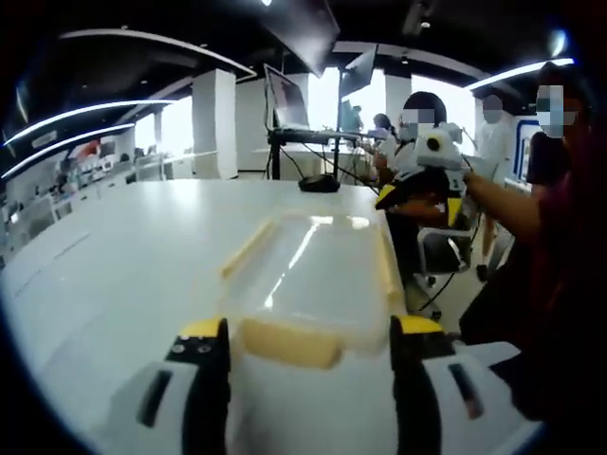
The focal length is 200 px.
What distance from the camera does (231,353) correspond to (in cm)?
10.9

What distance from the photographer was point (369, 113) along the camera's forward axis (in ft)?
12.189

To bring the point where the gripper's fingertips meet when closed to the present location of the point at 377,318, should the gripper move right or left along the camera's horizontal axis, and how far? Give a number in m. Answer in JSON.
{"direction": "right", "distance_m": 0.057}

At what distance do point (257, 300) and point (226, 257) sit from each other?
0.083 meters

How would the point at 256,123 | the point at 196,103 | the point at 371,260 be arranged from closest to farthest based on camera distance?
the point at 371,260, the point at 196,103, the point at 256,123

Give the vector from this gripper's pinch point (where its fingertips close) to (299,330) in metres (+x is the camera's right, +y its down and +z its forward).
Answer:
(-0.003, 0.024, 0.006)

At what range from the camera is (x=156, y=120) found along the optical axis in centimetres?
416.2

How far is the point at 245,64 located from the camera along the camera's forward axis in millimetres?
3197

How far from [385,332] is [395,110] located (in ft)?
15.403

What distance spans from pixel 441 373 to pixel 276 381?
91mm

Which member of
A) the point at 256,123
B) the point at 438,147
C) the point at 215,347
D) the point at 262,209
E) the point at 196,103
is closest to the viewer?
the point at 215,347

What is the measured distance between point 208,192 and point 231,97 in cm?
443.3

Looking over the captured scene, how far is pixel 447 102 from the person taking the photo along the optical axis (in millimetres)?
2984

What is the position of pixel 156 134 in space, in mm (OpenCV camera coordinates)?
(-4581, -2821, 4296)

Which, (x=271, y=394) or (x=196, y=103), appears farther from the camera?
(x=196, y=103)

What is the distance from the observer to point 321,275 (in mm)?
190

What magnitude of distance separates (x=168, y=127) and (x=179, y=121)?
0.533 metres

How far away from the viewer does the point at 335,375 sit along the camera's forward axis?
9.6 cm

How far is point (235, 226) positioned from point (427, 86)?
16.288 ft

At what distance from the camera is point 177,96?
3745mm

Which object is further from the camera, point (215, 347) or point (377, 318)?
point (377, 318)

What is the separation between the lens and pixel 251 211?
1.150 ft

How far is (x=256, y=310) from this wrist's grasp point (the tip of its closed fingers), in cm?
4.8

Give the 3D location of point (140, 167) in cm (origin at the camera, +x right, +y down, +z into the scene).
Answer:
(-210.2, -75.1, 177.8)

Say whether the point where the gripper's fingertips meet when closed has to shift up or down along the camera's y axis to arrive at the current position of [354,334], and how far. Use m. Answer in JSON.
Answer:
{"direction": "down", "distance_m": 0.026}

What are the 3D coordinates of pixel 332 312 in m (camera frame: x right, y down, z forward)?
(0.020, 0.068, 0.147)

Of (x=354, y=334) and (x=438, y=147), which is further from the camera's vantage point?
(x=438, y=147)
